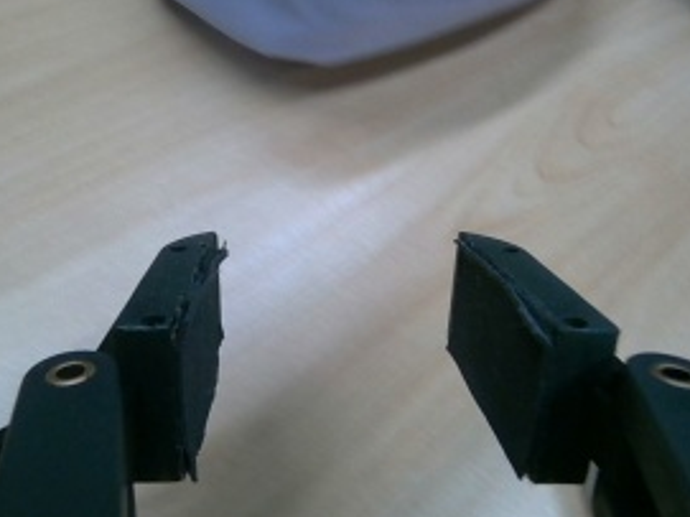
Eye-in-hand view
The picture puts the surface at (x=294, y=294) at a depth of 14.8 cm.
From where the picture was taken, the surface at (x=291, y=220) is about 16.2 cm away.
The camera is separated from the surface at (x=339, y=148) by 18.3 cm.
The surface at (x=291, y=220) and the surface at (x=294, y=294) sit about 2.5 cm from each other.
